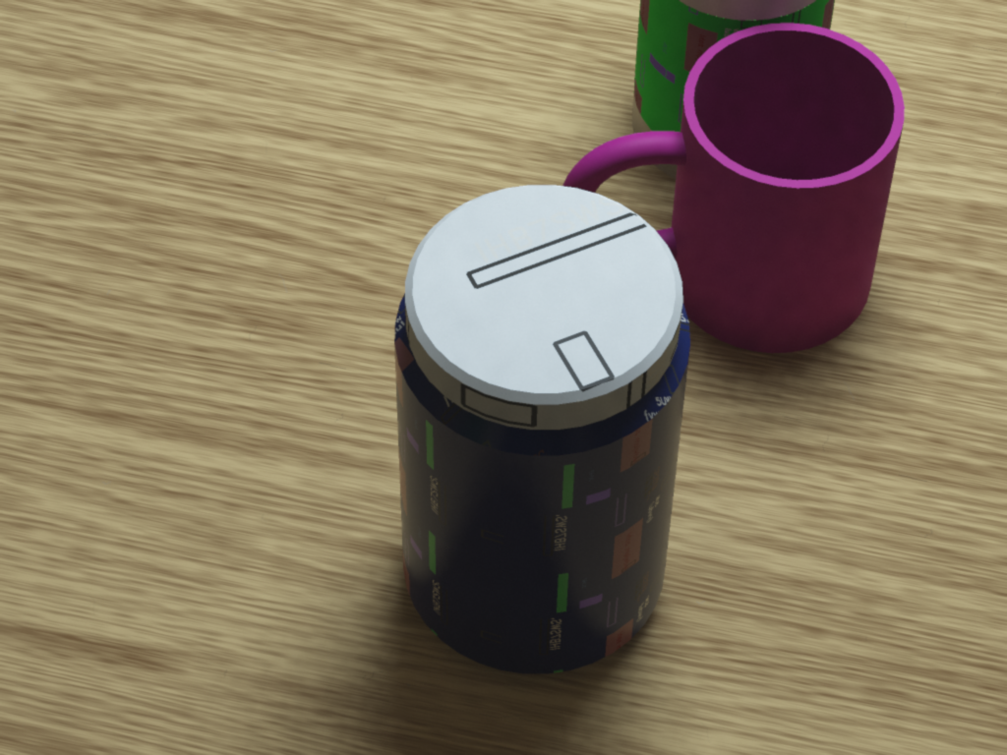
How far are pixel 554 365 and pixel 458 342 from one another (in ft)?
0.081

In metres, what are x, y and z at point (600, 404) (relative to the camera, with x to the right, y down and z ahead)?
(0.024, 0.007, 0.657)

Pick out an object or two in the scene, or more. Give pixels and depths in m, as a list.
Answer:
- mug [758,227]: 0.782 m

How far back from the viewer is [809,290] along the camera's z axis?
80.6 centimetres

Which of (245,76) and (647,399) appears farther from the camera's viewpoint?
(245,76)

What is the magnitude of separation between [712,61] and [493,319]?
0.551 ft

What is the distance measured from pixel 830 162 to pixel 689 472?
0.115 metres

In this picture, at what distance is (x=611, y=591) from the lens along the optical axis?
2.391 feet

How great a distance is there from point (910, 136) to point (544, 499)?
264mm

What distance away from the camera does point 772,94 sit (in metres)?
0.825

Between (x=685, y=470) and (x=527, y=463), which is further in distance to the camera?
(x=685, y=470)

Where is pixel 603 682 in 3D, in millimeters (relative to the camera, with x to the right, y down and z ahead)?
(29, 88, 760)

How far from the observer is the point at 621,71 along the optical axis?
900mm

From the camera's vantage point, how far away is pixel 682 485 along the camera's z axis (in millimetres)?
800

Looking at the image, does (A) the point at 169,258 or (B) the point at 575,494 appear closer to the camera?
(B) the point at 575,494

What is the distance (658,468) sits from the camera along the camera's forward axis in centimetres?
69.8

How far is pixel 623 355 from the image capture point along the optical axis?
25.93 inches

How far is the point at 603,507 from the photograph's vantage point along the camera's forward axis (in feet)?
2.266
